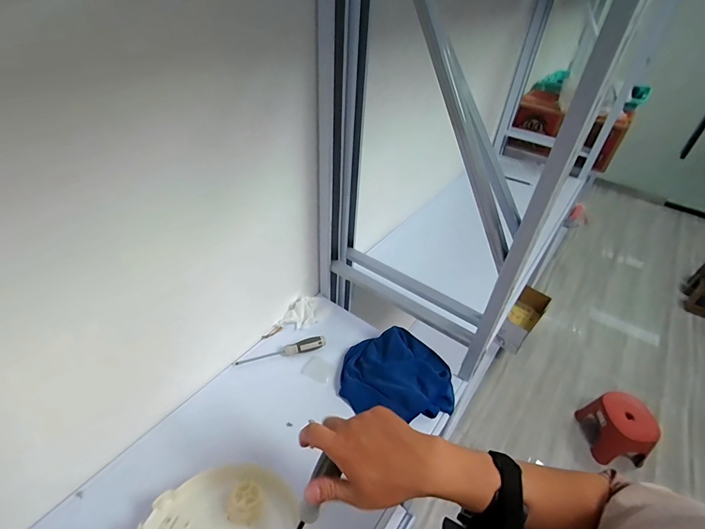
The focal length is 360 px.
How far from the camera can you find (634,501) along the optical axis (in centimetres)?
34.6

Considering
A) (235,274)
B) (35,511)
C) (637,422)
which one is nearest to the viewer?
(35,511)

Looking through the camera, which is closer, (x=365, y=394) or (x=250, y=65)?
(x=250, y=65)

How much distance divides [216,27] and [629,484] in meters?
0.815

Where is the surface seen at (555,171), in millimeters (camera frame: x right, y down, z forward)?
(263, -121, 471)

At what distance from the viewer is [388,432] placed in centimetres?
38.6

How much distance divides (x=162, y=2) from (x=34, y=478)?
745 millimetres

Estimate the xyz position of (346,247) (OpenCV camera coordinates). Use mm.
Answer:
(-15, -42, 890)

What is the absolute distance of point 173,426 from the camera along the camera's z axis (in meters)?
0.665

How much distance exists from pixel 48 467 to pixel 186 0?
0.752m

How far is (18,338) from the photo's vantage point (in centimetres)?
56.9

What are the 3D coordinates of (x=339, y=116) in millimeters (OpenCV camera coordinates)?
(-24, -270, 663)

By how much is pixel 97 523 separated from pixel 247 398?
26.8cm

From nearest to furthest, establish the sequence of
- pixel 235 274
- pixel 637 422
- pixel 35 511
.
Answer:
pixel 35 511 → pixel 235 274 → pixel 637 422

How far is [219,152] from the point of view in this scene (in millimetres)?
693

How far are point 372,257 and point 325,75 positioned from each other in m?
0.423

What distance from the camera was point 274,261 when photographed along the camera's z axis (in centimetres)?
82.1

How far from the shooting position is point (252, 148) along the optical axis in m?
0.700

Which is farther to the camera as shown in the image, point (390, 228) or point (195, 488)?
point (390, 228)

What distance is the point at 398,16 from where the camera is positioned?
0.518m

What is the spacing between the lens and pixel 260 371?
738 millimetres

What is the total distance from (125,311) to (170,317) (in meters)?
0.080

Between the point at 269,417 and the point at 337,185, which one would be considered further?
the point at 337,185
